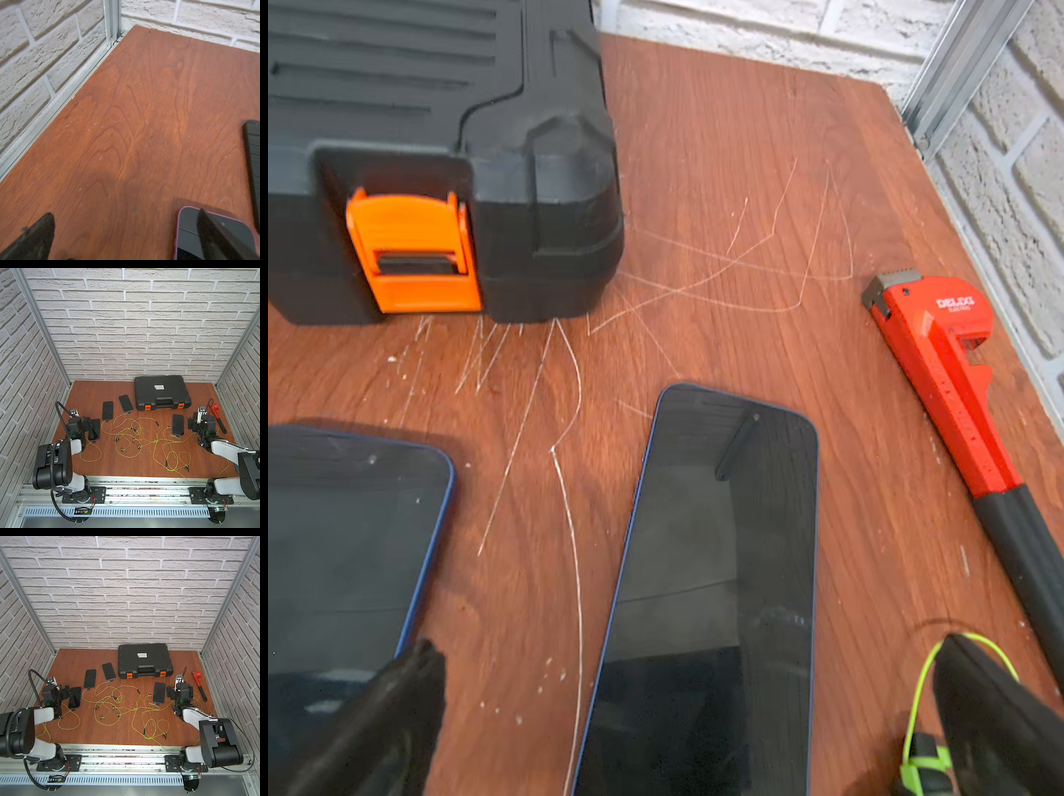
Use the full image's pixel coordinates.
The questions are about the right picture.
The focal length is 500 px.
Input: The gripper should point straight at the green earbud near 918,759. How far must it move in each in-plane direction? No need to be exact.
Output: Right by 7 cm, down by 9 cm.
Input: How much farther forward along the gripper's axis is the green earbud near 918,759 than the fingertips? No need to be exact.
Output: About 3 cm.
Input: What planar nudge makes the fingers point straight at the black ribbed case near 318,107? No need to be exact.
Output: Left by 11 cm, up by 9 cm.
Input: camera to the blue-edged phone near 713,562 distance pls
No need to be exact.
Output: About 17 cm.
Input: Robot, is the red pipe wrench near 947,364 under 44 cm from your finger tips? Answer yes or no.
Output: Yes.
